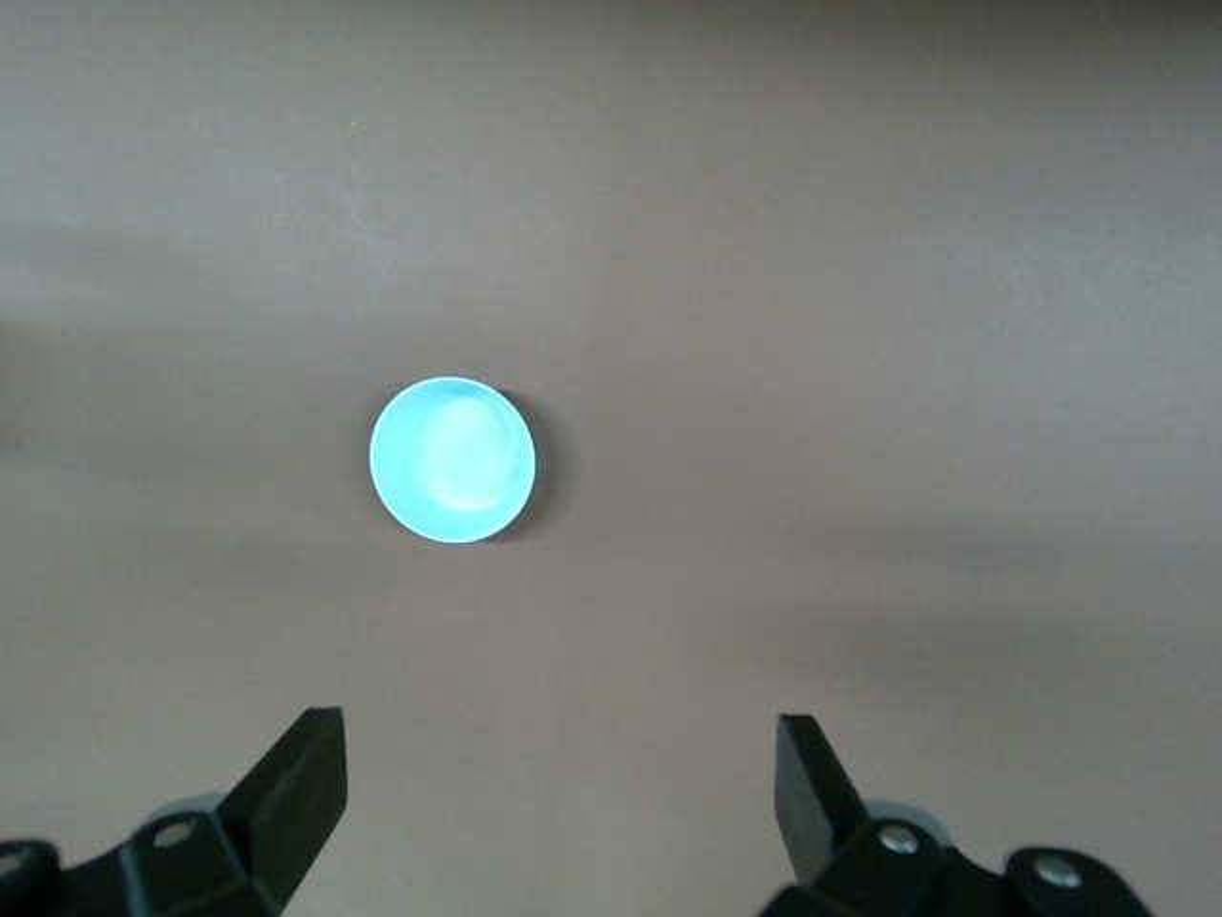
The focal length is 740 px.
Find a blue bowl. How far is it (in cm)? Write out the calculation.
Pixel: (453, 459)
Endpoints: (369, 460), (535, 460)
Apparent size = 535 - 369 = 166 px
Actual size ≈ 12.2 cm
Distance from the camera = focal length * actual size / apparent size = 740 * 12.2 / 166 = 54.4 cm
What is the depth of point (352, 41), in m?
0.533
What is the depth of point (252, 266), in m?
0.562
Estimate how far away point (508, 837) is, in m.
0.614
